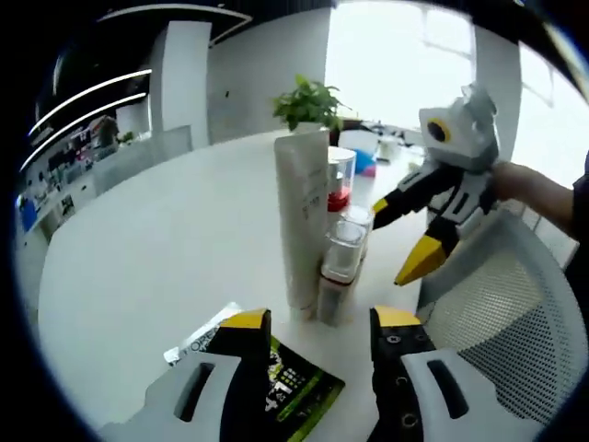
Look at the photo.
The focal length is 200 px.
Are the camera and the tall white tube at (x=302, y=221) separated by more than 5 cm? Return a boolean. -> True
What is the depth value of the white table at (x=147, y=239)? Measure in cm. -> Around 28.5 cm
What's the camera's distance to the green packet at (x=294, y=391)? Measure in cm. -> Around 13.1 cm
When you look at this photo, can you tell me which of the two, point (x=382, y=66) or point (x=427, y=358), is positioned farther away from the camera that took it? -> Point (x=382, y=66)
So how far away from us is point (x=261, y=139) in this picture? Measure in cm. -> Around 109.9 cm
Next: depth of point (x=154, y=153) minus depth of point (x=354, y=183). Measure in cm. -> Around 60.2 cm
